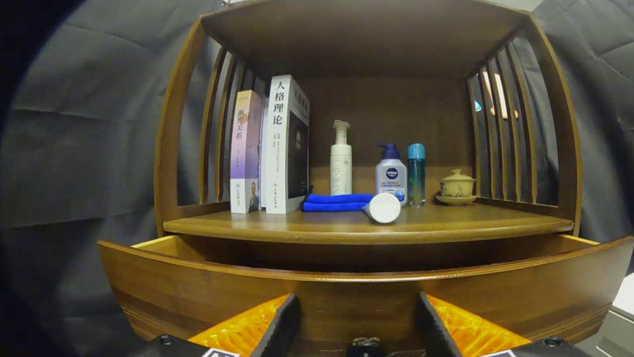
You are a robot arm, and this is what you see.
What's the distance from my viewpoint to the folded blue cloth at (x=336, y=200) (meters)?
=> 0.431 m, roughly.
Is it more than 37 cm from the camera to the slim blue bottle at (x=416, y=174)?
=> yes
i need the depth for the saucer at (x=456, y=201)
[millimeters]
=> The depth is 442 mm.
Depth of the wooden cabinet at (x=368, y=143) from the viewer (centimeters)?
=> Roughly 58.8 cm from the viewpoint.
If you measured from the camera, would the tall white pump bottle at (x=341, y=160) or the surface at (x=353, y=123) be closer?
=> Closer: the tall white pump bottle at (x=341, y=160)
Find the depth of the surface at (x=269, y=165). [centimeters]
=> Its depth is about 40.7 cm.
